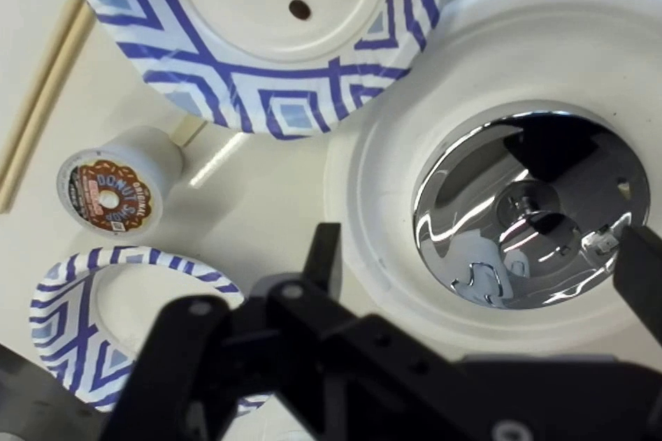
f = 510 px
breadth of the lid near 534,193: 126 millimeters
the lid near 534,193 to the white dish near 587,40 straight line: 81 millimeters
